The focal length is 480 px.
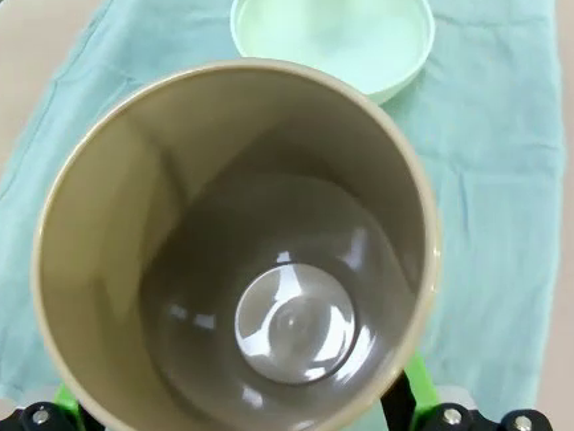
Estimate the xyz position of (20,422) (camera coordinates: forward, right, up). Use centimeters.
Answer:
(8.6, -5.6, -4.6)

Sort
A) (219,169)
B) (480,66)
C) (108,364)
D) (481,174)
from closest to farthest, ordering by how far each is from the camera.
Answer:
(108,364) < (219,169) < (481,174) < (480,66)

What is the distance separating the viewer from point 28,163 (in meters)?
0.291

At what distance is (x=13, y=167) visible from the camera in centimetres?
29.0

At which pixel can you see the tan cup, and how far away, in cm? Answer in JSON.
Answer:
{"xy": [235, 261], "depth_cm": 15.3}

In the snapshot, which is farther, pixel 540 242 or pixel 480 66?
pixel 480 66

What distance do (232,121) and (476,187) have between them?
0.631ft

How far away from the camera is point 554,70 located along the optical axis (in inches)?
10.77

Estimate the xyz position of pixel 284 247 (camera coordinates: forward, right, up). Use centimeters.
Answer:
(15.0, -0.1, -1.0)

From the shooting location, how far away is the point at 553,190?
24.6 centimetres

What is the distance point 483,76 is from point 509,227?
0.357ft

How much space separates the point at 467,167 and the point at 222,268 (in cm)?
18.3

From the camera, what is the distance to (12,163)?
11.47 inches

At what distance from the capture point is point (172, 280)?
14.5cm

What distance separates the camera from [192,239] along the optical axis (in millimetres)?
144

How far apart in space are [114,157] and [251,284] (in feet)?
0.208

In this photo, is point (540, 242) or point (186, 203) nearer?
point (186, 203)

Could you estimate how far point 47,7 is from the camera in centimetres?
34.4
